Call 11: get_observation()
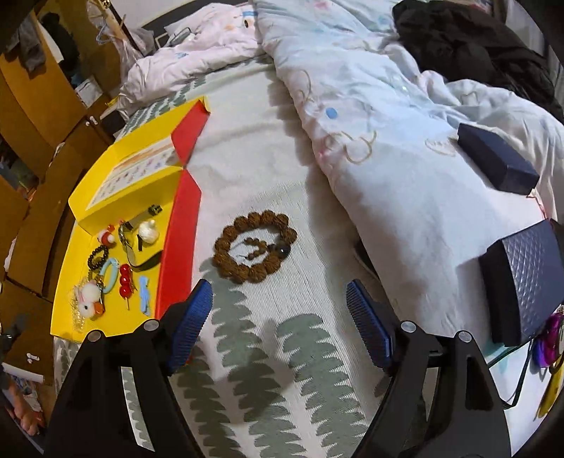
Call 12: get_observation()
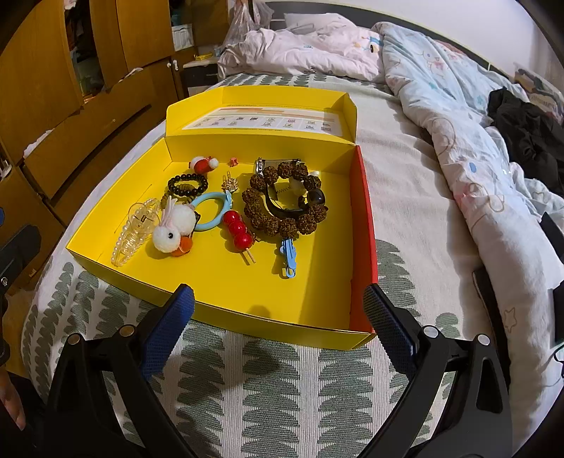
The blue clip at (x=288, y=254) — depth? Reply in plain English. Around 0.203 m.
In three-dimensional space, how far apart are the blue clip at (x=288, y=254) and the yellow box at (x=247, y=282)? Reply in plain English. Straight line: 0.046 m.
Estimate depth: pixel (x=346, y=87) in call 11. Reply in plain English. Looks like 0.269 m.
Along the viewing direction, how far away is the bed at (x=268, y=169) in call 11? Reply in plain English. Roughly 0.311 m.
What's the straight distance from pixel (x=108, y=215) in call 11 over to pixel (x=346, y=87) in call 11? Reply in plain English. About 0.475 m, straight-line.
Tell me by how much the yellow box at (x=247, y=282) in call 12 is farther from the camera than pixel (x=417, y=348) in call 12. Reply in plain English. Just about 0.143 m.
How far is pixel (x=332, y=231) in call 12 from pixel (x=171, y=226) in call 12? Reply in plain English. Around 0.169 m, point to point.
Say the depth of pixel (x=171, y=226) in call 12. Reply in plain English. Its depth is about 0.190 m.
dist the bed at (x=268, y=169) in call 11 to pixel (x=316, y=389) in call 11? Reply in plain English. That's roughly 0.284 m.
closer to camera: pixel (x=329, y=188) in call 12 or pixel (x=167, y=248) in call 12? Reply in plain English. Pixel (x=167, y=248) in call 12, I think.
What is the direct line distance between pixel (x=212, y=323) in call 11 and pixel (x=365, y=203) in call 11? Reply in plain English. The distance is about 0.194 m.
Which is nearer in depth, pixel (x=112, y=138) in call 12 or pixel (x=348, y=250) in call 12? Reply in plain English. Pixel (x=348, y=250) in call 12 is nearer.
